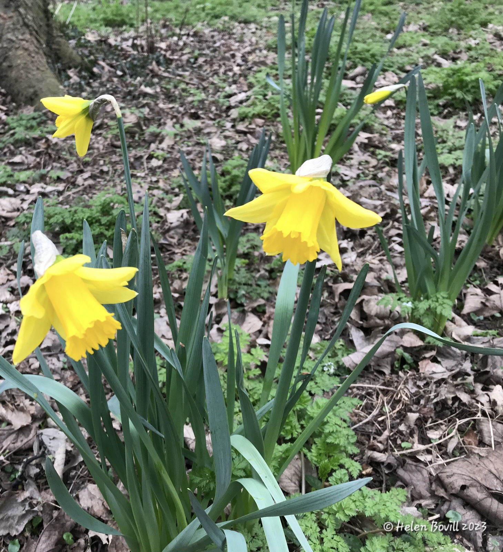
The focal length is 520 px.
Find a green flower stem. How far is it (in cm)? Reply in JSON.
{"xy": [127, 174], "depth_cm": 36.6}
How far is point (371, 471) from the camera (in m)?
0.51
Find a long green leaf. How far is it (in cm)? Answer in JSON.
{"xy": [217, 421], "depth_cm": 33.2}
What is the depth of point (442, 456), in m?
0.52
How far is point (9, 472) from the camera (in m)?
0.52
